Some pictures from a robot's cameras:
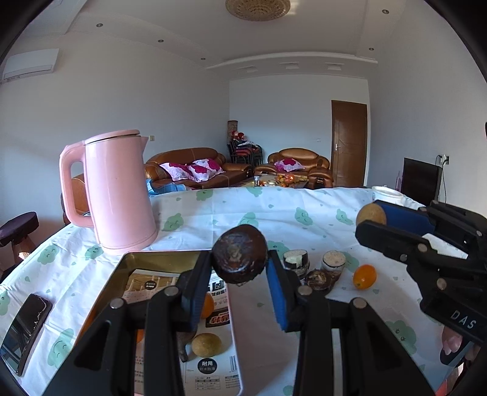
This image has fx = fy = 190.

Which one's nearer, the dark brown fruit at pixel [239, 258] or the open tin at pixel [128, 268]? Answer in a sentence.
Comparing how far the dark brown fruit at pixel [239, 258] and the open tin at pixel [128, 268] are from the camera, the nearer is the dark brown fruit.
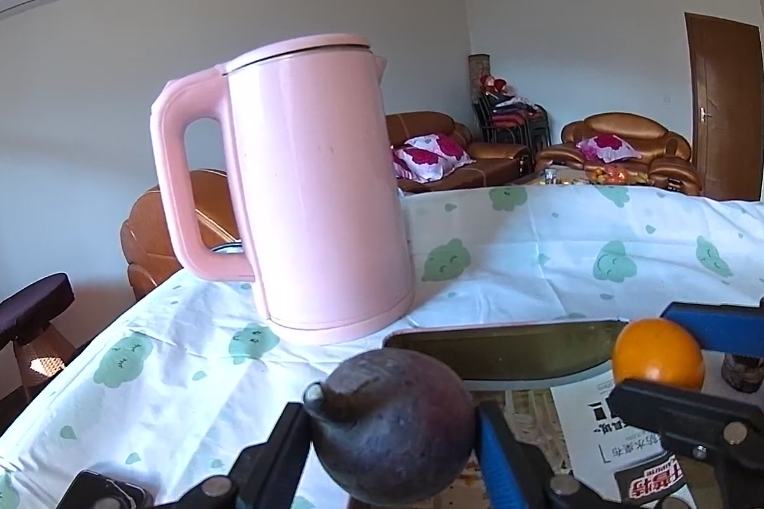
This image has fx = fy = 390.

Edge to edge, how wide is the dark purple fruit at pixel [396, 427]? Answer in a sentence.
For the dark purple fruit at pixel [396, 427], the width is 4.8 centimeters.
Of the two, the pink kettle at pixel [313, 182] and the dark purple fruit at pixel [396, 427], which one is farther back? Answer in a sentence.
Seen from the camera, of the pink kettle at pixel [313, 182] and the dark purple fruit at pixel [396, 427] the further one is the pink kettle.
